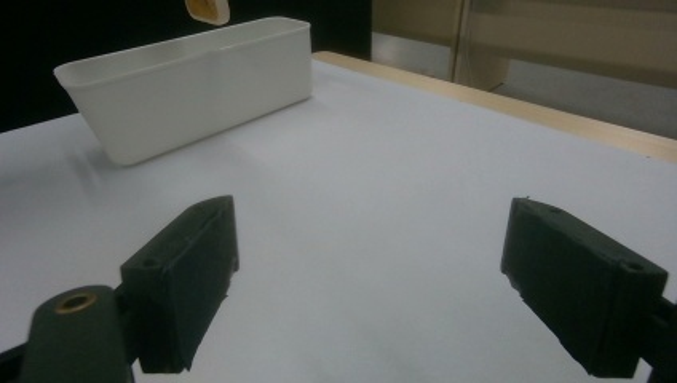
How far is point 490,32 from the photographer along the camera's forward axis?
5.154ft

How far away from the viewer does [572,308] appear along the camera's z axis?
0.242 ft

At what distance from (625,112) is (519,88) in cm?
54.4

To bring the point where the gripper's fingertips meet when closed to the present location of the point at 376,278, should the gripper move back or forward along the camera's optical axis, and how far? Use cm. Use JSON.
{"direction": "forward", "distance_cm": 12.4}

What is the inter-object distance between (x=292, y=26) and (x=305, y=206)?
277 mm

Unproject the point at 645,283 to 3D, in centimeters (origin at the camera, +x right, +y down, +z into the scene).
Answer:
(5.5, 1.7, 6.2)

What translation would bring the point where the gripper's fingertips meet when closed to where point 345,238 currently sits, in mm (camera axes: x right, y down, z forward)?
(-3, 30, 156)

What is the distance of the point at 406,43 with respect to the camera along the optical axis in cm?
237.8

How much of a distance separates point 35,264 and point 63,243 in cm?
2.3

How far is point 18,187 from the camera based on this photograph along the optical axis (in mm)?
354

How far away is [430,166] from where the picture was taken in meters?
0.337

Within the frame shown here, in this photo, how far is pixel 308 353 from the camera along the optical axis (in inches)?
7.80

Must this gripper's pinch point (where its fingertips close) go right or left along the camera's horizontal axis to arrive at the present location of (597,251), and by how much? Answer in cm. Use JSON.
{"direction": "right", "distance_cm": 4.3}

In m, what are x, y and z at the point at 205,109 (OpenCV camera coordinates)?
(-0.150, -0.093, 0.391)

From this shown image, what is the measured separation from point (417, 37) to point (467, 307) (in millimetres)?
1893

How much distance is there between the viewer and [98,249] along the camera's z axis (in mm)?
275

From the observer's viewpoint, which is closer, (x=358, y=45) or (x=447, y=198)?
(x=447, y=198)

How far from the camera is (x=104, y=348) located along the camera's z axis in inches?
1.95

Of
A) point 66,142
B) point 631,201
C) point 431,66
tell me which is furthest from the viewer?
point 431,66

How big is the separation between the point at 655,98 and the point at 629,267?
8.253 feet

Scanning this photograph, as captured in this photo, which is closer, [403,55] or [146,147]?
[146,147]

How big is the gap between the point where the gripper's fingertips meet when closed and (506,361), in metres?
0.140

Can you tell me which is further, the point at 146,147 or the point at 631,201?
the point at 146,147

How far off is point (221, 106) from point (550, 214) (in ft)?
1.253

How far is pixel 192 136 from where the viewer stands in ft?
1.299

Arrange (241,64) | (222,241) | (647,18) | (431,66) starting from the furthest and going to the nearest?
(431,66), (647,18), (241,64), (222,241)

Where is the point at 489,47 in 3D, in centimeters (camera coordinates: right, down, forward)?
(70.5, -67.2, 160.9)
